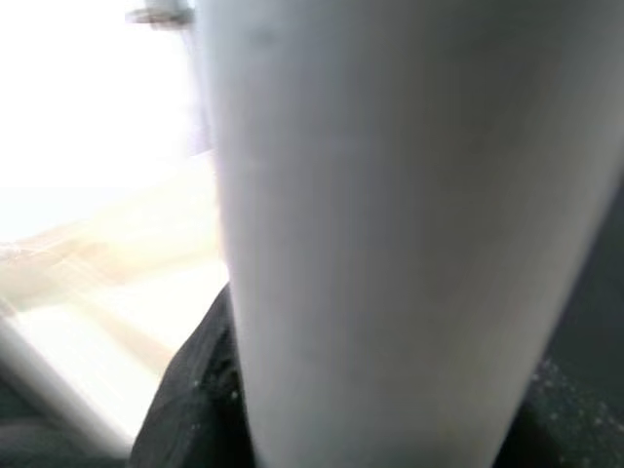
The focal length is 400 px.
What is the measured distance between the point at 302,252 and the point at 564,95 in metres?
0.04

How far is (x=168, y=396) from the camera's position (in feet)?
0.20

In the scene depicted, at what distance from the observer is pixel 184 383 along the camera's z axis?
0.06 metres

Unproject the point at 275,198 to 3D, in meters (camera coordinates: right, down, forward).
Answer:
(-0.005, -0.004, 0.053)

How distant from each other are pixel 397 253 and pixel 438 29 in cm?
2.6

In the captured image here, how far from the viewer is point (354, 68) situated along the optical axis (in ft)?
0.14

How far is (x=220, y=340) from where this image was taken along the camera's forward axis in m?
0.07

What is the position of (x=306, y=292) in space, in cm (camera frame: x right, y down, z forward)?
(-0.1, 0.9, 5.6)

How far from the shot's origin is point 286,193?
52 millimetres

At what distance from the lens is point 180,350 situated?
0.07 m

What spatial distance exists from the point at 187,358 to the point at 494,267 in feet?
0.16

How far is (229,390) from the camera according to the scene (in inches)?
2.43

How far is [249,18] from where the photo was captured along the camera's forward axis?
4.8 centimetres

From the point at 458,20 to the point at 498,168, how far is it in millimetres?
17

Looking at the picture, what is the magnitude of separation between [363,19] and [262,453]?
6.5 centimetres

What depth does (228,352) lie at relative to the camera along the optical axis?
2.52 inches

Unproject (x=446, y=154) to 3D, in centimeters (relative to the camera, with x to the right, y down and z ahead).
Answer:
(1.6, -0.9, 4.5)
